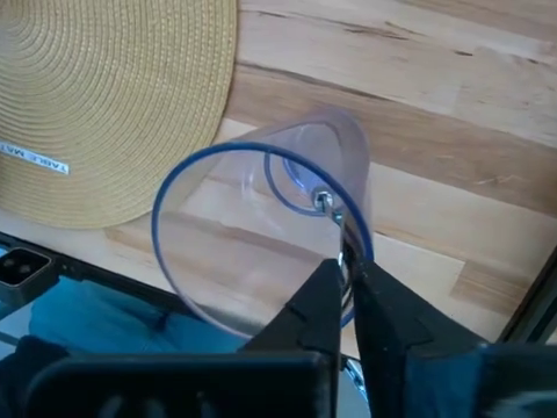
For this image, determine the depth of the spot at pixel <113, 143>. [millimetres]

~322 millimetres

At what distance from the camera does the spot at pixel <455, 63> appear? [millimetres]

~225 millimetres

Need depth of the spot at pixel <432, 80> from the camera. [millimetres]

~233 millimetres

For this image, determine the depth of the spot at pixel <80, 188>. [millimetres]

~352 millimetres

